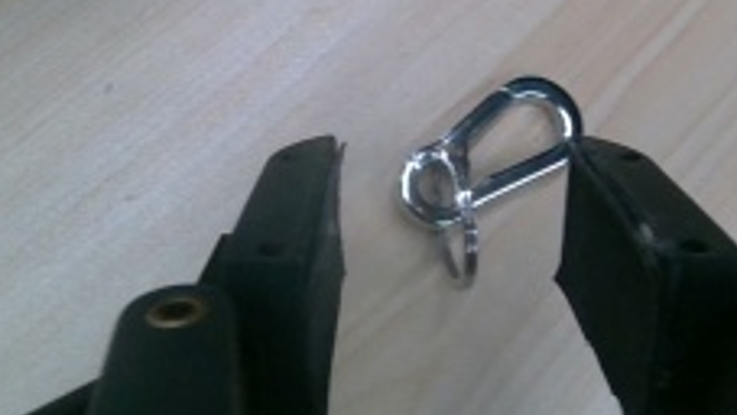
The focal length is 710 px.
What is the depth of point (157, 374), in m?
0.06
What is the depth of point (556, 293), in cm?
15.9
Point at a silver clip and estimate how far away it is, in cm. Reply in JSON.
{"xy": [439, 199], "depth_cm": 15.7}
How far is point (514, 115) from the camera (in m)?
0.17
